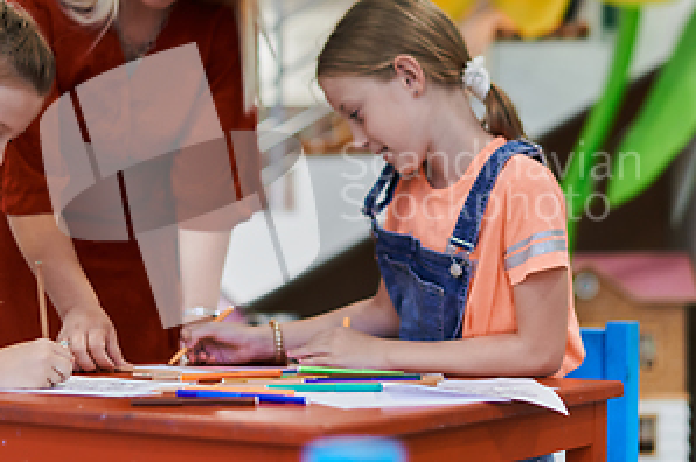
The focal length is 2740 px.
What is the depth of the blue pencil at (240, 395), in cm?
229.9
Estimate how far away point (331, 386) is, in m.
2.407
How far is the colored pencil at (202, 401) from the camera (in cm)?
230.4
